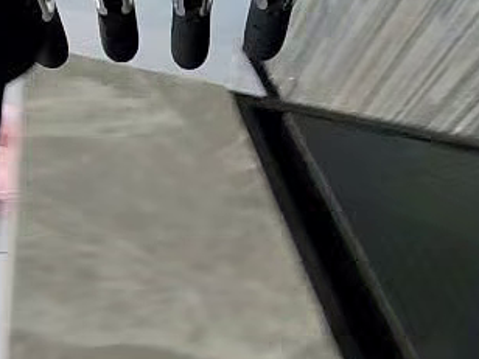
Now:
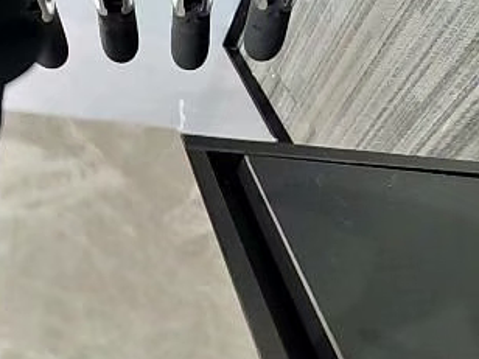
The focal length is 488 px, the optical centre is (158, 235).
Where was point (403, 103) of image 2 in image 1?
[419, 105]
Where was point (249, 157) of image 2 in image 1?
[292, 114]
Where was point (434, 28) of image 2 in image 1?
[453, 33]
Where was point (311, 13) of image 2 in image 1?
[330, 16]
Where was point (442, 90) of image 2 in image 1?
[457, 94]
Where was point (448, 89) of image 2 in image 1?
[463, 92]
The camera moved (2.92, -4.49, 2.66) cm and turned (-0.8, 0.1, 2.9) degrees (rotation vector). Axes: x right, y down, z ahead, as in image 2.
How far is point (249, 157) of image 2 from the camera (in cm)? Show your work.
Match in image 1: (292, 114)
Lens distortion: small
Without the rotation = (292, 114) rotated by (0.8, -0.1, -2.9) degrees = (285, 100)
Shift in y = 100 - 157 = -57 px
Pixels from centre = 100 - 235 = -135 px
Depth = (focal length · move down - pixels from centre · move ahead) / shift = (488 · (-4.49) - (-135) · 2.66) / (-57) = (-2191.12 - (-359.1)) / (-57) = -1832.02 / (-57) = 32.1 cm
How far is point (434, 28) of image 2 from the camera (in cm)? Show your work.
Match in image 1: (453, 33)
Lens distortion: small
Without the rotation = (453, 33) rotated by (0.8, -0.1, -2.9) degrees = (443, 10)
Shift in y = 10 - 28 = -18 px
Pixels from centre = 10 - 235 = -225 px
Depth = (focal length · move down - pixels from centre · move ahead) / shift = (488 · (-4.49) - (-225) · 2.66) / (-18) = (-2191.12 - (-598.5)) / (-18) = -1592.62 / (-18) = 88.5 cm
